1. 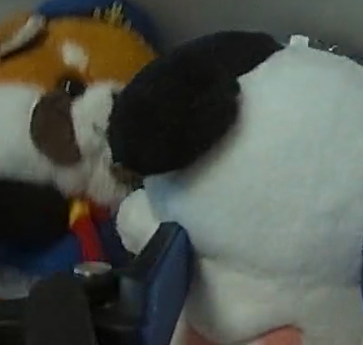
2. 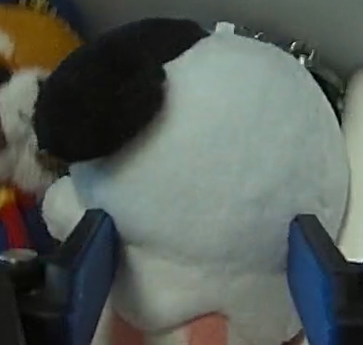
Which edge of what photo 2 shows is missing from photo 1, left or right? Right.
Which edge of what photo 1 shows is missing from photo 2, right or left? Left.
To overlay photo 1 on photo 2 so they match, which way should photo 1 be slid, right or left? Left.
